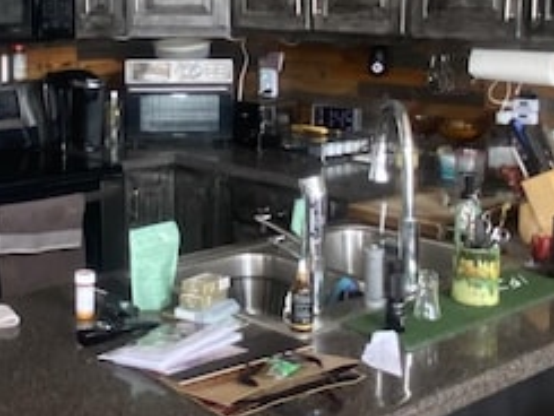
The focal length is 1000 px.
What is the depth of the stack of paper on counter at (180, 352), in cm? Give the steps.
Edges: (101, 355), (243, 347)
Physical size: about 26.4 cm
Apparent size = sqrt((243 - 101)^2 + (355 - 347)^2) = 142 px
Depth = focal length * physical size / apparent size = 1000 * 26.4 / 142 = 185.9 cm
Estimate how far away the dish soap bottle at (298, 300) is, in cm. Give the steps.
Edges: (301, 255), (301, 334)
Physical size: about 15.9 cm
Apparent size = 334 - 255 = 79 px
Depth = focal length * physical size / apparent size = 1000 * 15.9 / 79 = 201.3 cm
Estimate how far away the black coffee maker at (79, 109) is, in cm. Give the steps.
Edges: (76, 70), (76, 158)
Physical size: about 38.0 cm
Apparent size = 158 - 70 = 88 px
Depth = focal length * physical size / apparent size = 1000 * 38.0 / 88 = 431.8 cm
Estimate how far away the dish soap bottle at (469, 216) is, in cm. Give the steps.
Edges: (471, 174), (471, 246)
Physical size: about 16.8 cm
Apparent size = 246 - 174 = 72 px
Depth = focal length * physical size / apparent size = 1000 * 16.8 / 72 = 233.3 cm
